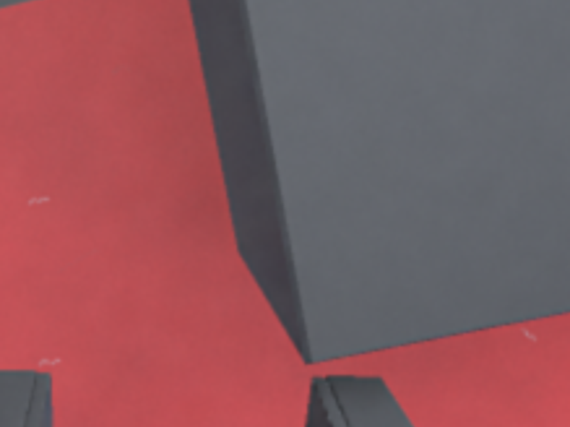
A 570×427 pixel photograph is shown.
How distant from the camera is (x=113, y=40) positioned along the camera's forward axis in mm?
117

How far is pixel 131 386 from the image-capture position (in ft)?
0.456

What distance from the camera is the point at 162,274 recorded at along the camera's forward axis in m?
0.134

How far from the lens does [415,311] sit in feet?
0.299
